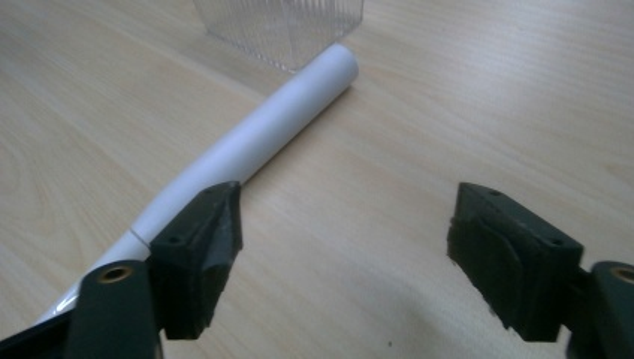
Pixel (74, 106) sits 8.7 in from the camera.
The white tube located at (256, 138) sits 6.6 in from the camera.
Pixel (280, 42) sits 8.0 in from the camera.
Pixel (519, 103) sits 7.4 in from the camera.
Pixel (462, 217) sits 3.6 in from the camera.
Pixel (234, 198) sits 3.7 in from the camera.
